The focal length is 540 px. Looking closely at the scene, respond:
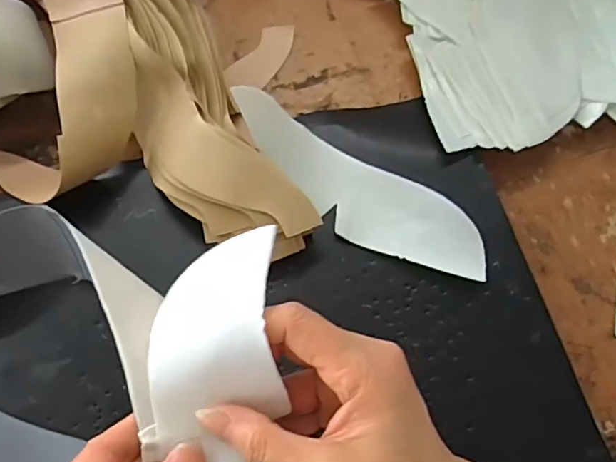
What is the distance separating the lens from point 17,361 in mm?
348

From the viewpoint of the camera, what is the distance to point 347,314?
0.368 meters

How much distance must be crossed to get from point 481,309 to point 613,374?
10.4cm

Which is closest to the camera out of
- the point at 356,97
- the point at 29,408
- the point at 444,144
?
the point at 29,408

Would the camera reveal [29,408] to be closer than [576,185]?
Yes

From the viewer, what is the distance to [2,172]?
41.7 cm

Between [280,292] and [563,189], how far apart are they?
23.7 centimetres

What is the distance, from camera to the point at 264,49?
1.563 ft

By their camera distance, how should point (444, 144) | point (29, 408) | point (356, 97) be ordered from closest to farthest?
1. point (29, 408)
2. point (444, 144)
3. point (356, 97)

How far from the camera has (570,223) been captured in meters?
0.420

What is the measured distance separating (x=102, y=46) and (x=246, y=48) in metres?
0.131

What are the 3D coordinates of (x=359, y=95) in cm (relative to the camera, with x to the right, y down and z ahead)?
(4.2, -10.9, 46.3)

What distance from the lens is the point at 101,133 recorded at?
1.238ft

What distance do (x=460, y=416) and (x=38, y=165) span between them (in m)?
0.361

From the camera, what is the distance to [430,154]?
1.386 ft

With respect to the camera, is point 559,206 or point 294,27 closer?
point 559,206

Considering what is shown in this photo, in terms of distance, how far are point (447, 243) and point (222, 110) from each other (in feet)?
0.608

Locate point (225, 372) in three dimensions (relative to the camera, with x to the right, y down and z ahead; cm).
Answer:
(-3.7, 6.3, 23.3)

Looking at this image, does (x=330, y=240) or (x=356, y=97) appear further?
(x=356, y=97)

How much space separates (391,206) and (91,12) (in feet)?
0.830

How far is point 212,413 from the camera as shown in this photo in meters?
0.231

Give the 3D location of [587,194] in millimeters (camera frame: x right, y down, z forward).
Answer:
(214, -26, 431)

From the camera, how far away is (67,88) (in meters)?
0.370
